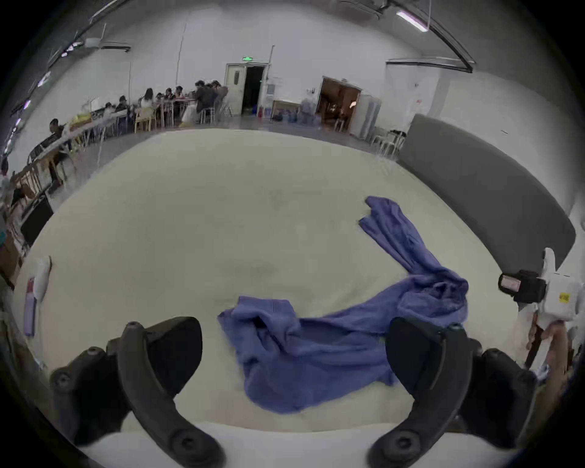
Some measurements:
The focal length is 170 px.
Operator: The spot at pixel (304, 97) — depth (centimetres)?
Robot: Approx. 506.5 centimetres.
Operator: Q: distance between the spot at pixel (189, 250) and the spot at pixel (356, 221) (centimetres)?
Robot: Approx. 41.5 centimetres.
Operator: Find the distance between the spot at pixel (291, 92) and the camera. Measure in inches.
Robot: Approx. 193.2 inches.
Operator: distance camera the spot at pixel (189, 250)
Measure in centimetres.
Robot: Approx. 29.0 centimetres.
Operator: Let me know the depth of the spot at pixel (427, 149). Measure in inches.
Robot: Approx. 36.6 inches.
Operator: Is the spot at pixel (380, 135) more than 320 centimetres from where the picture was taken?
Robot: Yes.
